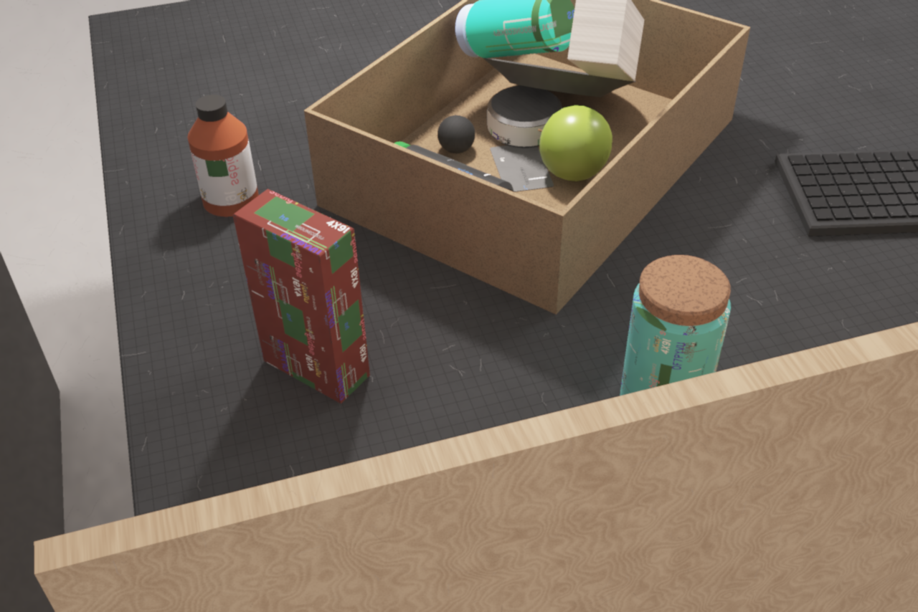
How distant is the point at <516, 131> from the plate near <556, 79> in meters?
The estimated distance from the point at <516, 131> to the plate near <556, 79> is 0.076 m.
depth of the can near <521, 115>
[meters]
From where the picture was taken, the can near <521, 115> is about 1.161 m away.
Could you estimate how far the box near <305, 293> is from the camera in meters?
The distance between the lens and the box near <305, 293> is 0.831 m.
